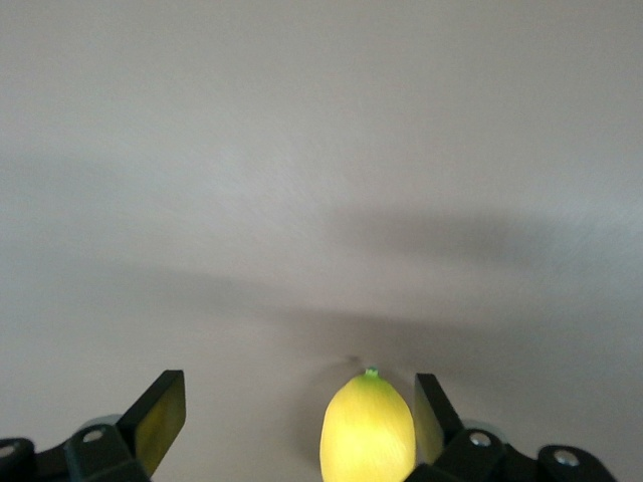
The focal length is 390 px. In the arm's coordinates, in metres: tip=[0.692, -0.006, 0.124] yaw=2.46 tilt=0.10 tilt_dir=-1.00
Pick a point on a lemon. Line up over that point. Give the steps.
Lemon: at (367, 446)
Where the gripper would land: (327, 319)
Offset right in the picture: about 0.028 m
Offset up in the picture: about -0.066 m
Picture right, in the arm's axes = (cos(yaw), sin(yaw)) = (cos(2.46), sin(2.46)) = (-0.777, 0.630)
Picture up, in the arm's axes = (-sin(yaw), cos(yaw)) = (-0.630, -0.777)
Move = offset right * picture right + offset up * picture up = 0.028 * (-0.777, 0.630) + (-0.066) * (-0.630, -0.777) = (0.020, 0.069) m
Target = tip + move = (0.692, -0.006) + (0.020, 0.069) = (0.712, 0.063) m
Length of the move = sqrt(0.020^2 + 0.069^2) = 0.072 m
Lined up to begin with (within 0.02 m)? 0.072 >= 0.02, so no
